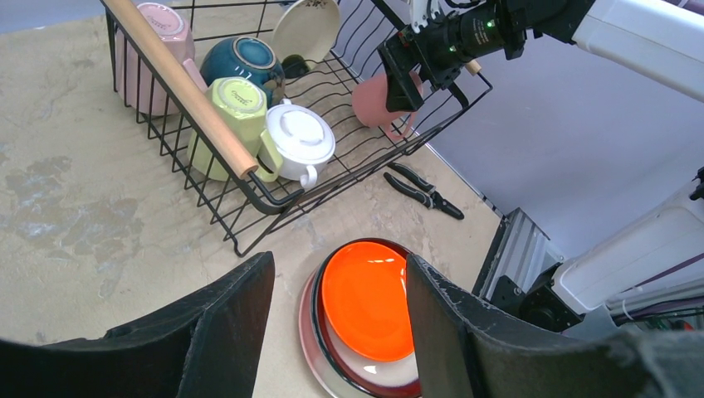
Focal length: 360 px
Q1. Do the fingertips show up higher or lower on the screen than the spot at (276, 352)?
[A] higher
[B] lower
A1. A

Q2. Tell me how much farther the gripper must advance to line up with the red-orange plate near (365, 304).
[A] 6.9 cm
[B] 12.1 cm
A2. B

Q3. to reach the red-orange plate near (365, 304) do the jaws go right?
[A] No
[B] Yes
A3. B

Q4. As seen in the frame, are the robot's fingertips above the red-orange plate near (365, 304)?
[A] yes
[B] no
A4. A

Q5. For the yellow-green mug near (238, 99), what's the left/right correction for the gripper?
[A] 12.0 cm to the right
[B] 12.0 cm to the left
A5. B

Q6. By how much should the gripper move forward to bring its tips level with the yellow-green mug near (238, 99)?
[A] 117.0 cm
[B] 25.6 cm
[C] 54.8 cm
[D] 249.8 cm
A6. B

